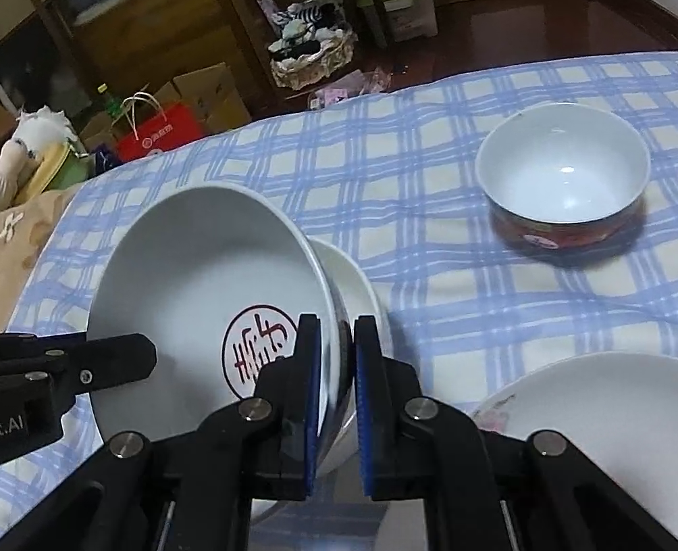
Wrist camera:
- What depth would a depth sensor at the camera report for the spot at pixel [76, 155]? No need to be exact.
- 87 cm.
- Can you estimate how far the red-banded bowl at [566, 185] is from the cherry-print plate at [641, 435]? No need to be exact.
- 18 cm.
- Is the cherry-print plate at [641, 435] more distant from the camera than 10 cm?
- Yes.
